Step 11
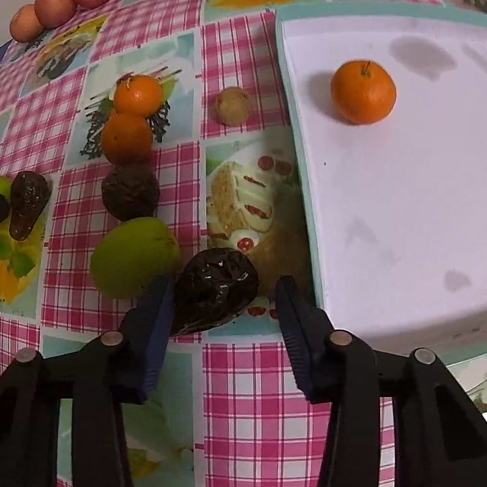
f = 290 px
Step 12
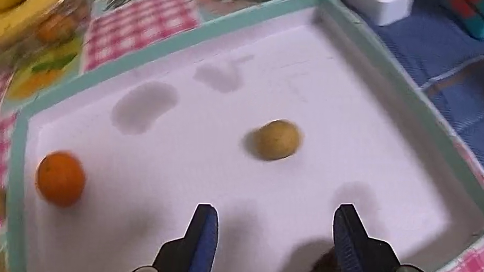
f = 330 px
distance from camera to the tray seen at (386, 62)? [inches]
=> approx. 8.8 inches
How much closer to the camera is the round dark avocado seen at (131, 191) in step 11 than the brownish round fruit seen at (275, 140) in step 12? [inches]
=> 1.6 inches
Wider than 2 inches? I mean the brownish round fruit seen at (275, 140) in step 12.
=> no
